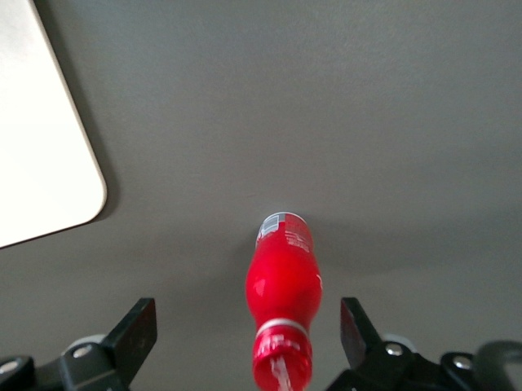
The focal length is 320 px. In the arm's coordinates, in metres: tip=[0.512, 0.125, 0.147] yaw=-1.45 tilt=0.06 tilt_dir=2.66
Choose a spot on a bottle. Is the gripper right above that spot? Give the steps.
Bottle: at (281, 302)
Spot straight below the gripper: (251, 270)
Offset right in the picture ≈ 0.019 m
Offset up in the picture ≈ -0.005 m
Picture right, in the arm's axes = (cos(yaw), sin(yaw)) = (cos(-1.45), sin(-1.45)) = (0.121, -0.993)
Picture up, in the arm's axes = (-sin(yaw), cos(yaw)) = (0.993, 0.121)
Move = offset right · picture right + offset up · picture up = 0.019 · (0.121, -0.993) + (-0.005) · (0.993, 0.121) = (-0.003, -0.019) m
Target = tip + move = (0.512, 0.125) + (-0.003, -0.019) = (0.509, 0.106) m
Distance to move = √((-0.003)² + (-0.019)²) = 0.019 m
Lined up (within 0.02 m)? 0.019 < 0.02, so yes
